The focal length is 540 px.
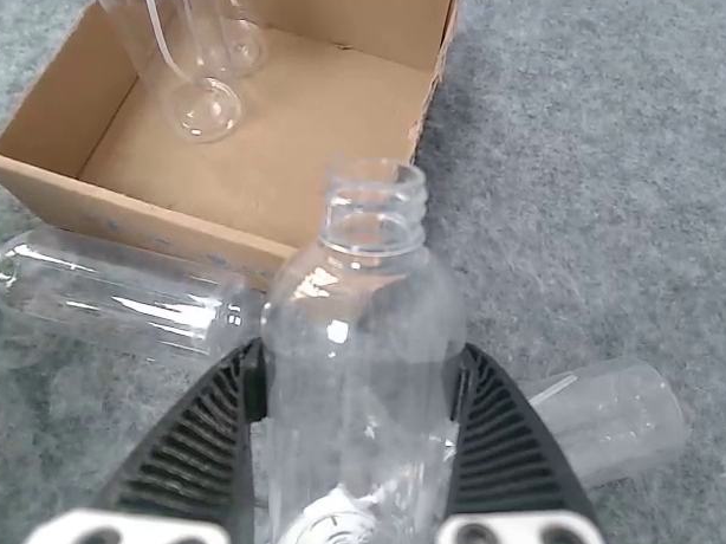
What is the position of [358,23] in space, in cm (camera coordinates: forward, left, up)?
(27.0, 0.2, 12.6)

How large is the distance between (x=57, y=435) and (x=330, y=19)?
9.10 inches

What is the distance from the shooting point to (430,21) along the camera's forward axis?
0.256m

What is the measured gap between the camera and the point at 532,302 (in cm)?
23.9

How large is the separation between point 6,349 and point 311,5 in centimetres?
21.5

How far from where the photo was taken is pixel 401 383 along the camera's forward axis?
4.87 inches

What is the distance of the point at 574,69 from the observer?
0.941 ft

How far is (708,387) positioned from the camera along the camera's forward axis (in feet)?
0.739

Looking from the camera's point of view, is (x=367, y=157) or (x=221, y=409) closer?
(x=221, y=409)

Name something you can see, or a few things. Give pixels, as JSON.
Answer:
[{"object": "upright clear bottle", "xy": [363, 306]}]

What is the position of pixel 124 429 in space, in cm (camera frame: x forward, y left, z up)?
(22.1, 9.8, -6.5)

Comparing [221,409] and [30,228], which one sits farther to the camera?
[30,228]

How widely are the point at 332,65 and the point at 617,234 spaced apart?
6.53 inches

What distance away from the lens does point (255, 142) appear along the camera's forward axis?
0.266 m

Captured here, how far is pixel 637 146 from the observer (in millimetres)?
269

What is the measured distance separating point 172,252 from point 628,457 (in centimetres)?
19.7

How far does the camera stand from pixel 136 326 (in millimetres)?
233
